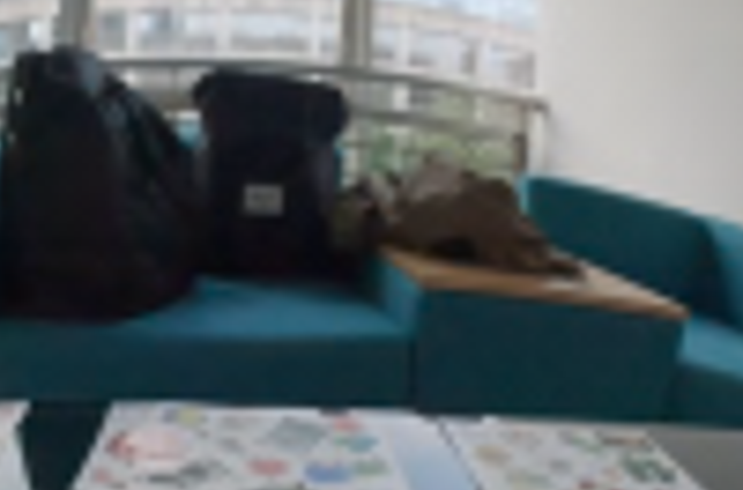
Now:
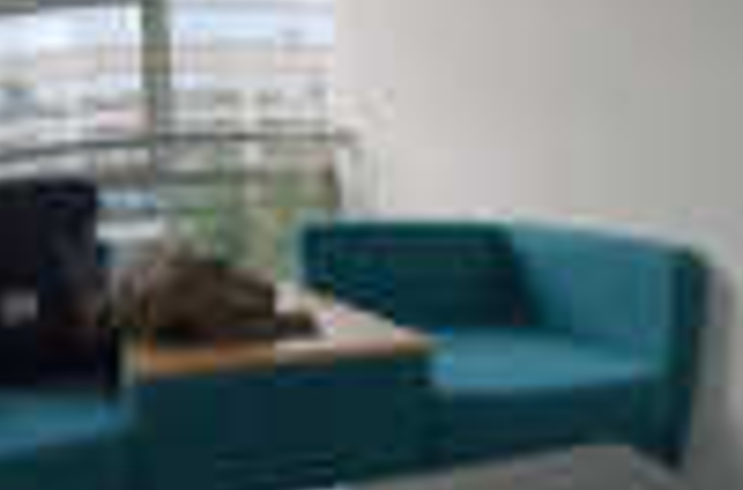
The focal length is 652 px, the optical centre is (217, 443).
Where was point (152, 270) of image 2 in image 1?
[436, 182]
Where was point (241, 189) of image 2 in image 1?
[431, 138]
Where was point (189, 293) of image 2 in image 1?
[476, 211]
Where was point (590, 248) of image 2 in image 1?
out of view
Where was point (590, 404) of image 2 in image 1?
out of view
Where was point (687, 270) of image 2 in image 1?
out of view
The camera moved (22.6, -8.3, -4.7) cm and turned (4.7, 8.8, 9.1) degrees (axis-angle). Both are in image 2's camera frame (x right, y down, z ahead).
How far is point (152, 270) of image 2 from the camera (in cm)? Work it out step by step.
Match in image 1: (436, 182)
Lens distortion: too large to triangulate
Depth by eye ~ 100.9 cm
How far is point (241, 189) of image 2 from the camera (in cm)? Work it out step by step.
Match in image 1: (431, 138)
Lens distortion: too large to triangulate
Depth by eye ~ 281.1 cm
